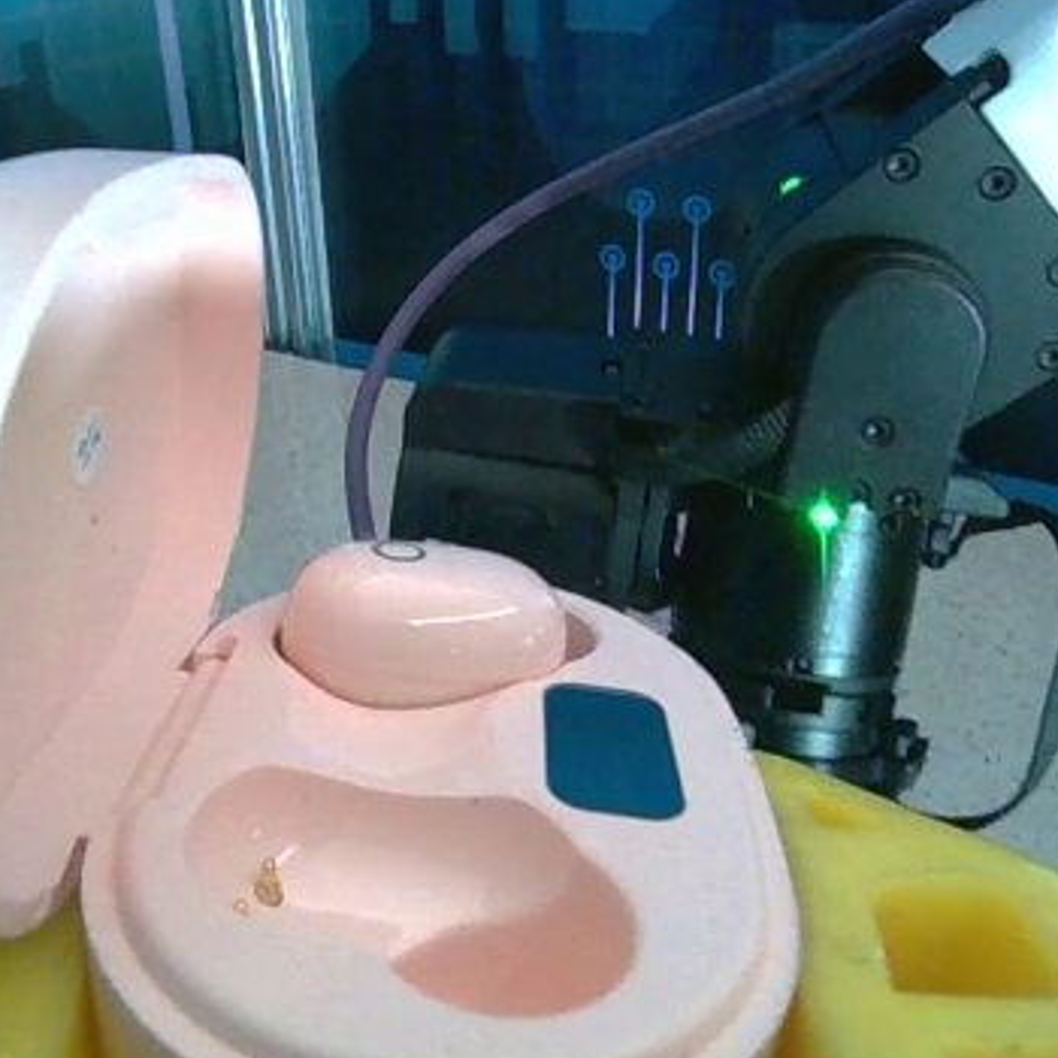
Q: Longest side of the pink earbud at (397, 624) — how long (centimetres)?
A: Approximately 2.2 centimetres.
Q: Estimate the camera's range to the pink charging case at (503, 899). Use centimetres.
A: Approximately 7.0 centimetres.
